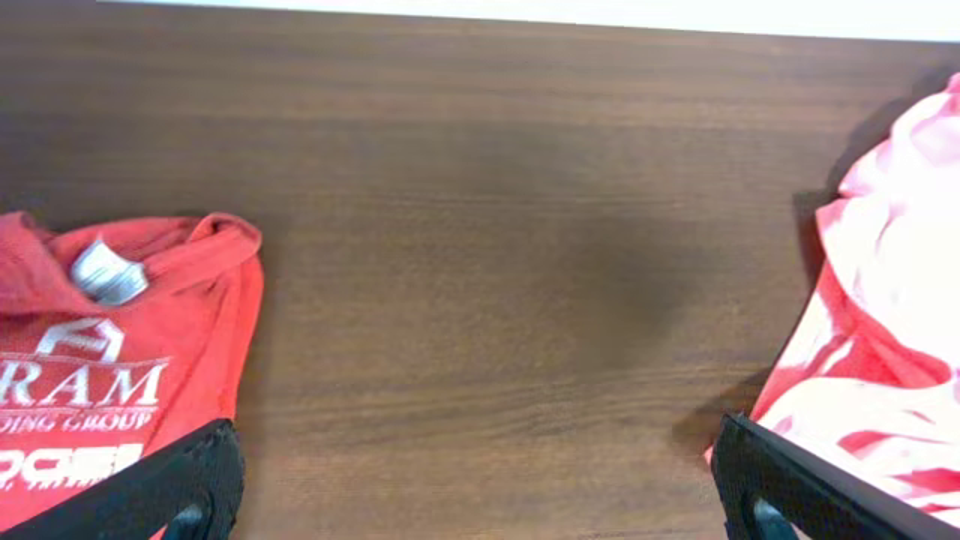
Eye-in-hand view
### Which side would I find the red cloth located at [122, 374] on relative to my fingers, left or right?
Left

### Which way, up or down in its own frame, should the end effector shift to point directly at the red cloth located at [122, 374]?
Down

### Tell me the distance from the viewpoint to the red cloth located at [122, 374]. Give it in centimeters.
27.7 cm

